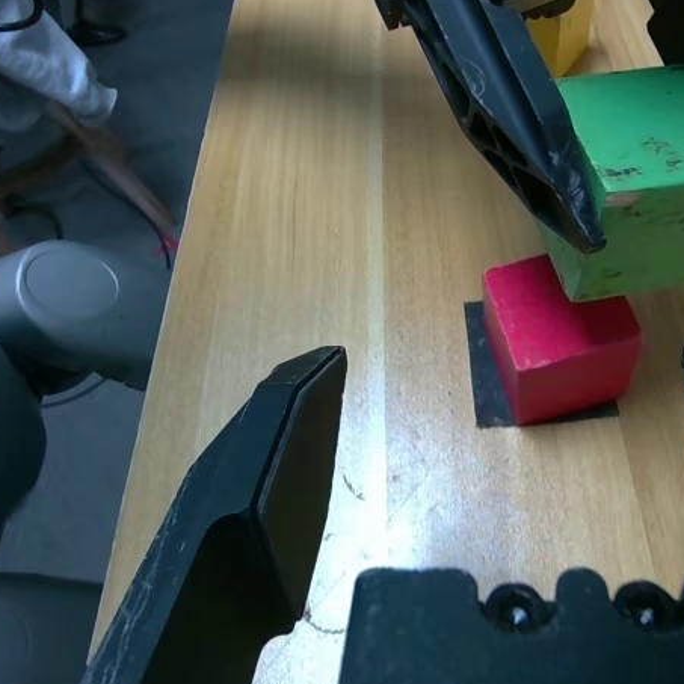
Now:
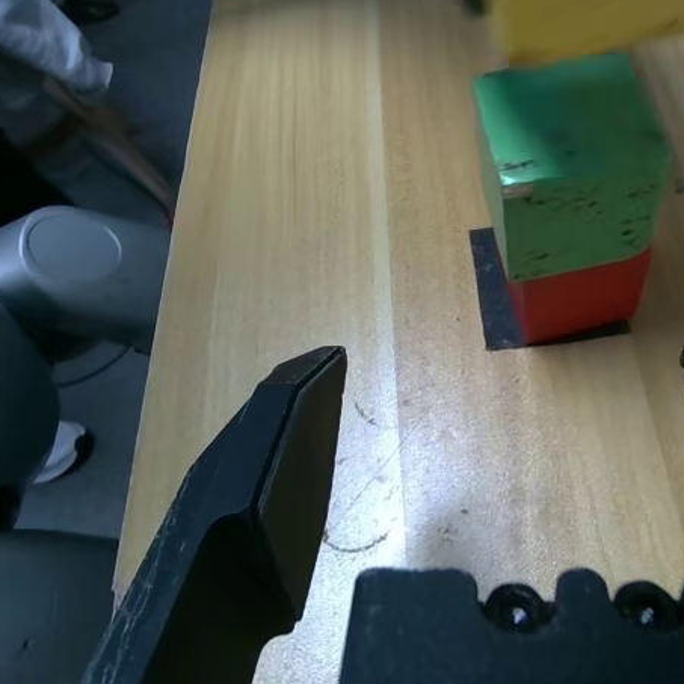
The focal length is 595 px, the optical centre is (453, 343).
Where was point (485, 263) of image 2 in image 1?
[478, 337]
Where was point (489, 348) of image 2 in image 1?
[480, 425]
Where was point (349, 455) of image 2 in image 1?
[336, 530]
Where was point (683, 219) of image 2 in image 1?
[673, 301]
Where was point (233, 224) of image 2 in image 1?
[231, 284]
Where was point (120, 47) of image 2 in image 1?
[125, 72]
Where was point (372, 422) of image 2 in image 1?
[360, 497]
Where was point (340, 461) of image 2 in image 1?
[328, 535]
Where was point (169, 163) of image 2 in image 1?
[168, 189]
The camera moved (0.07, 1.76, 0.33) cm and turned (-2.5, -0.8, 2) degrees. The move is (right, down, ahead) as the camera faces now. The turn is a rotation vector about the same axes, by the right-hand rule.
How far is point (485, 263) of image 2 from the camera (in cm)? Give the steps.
Match in image 1: (478, 337)
Lens distortion: small
Without the rotation = (478, 337) rotated by (2.5, 0.8, -2) degrees = (486, 310)
Parallax in y = 310 − 263 = 47 px
Pixels from centre = 310 − 343 = -33 px
Depth = (focal length × move down − pixels from centre × move ahead) ÷ parallax = (595 × 1.76 − (-33) × 0.33) ÷ 47 = (1047.2 − (-10.89)) ÷ 47 = 1058.09 ÷ 47 = 22.5 cm
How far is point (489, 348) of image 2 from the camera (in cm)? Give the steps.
Match in image 1: (480, 425)
Lens distortion: small
Without the rotation = (480, 425) rotated by (2.5, 0.8, -2) degrees = (491, 398)
Parallax in y = 398 − 348 = 50 px
Pixels from centre = 398 − 343 = 55 px
Depth = (focal length × move down − pixels from centre × move ahead) ÷ parallax = (595 × 1.76 − 55 × 0.33) ÷ 50 = (1047.2 − 18.15) ÷ 50 = 1029.05 ÷ 50 = 20.6 cm
